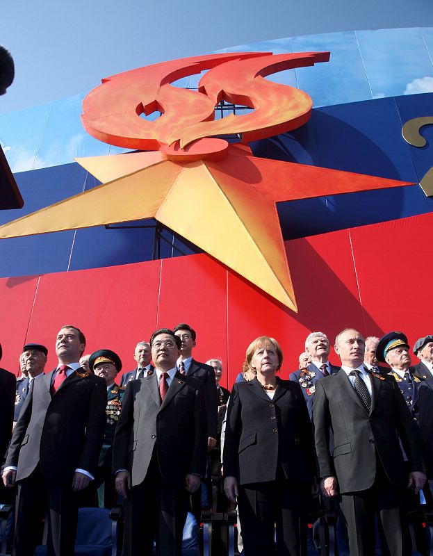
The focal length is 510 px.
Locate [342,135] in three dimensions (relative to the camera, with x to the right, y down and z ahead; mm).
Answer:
(2154, -2446, 8695)

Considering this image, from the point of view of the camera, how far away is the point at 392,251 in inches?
233

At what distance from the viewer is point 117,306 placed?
625 centimetres

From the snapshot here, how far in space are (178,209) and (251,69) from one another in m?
3.81

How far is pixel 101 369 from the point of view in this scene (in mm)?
4223

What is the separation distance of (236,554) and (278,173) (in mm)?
4863

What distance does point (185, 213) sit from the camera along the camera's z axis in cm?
610

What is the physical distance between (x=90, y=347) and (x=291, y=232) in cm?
345

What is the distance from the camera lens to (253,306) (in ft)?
19.6

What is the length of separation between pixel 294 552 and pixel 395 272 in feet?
13.1

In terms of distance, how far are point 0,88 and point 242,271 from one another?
3.38m

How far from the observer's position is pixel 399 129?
8.70m

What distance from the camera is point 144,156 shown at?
7.49m

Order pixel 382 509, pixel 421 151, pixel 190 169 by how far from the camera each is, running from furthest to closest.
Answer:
1. pixel 421 151
2. pixel 190 169
3. pixel 382 509

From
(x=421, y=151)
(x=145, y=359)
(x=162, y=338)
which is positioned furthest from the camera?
(x=421, y=151)

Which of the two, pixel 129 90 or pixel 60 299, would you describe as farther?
pixel 129 90

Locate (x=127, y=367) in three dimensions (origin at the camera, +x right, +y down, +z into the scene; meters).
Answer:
(-1.02, 1.02, 5.80)

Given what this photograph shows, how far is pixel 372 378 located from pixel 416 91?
26.7 feet

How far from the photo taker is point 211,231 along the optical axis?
579 cm

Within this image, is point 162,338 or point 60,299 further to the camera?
point 60,299

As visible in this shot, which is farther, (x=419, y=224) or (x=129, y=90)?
(x=129, y=90)

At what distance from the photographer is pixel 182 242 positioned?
7.90 m

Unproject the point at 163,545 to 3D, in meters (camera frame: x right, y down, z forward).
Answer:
(-0.26, 1.33, 2.53)
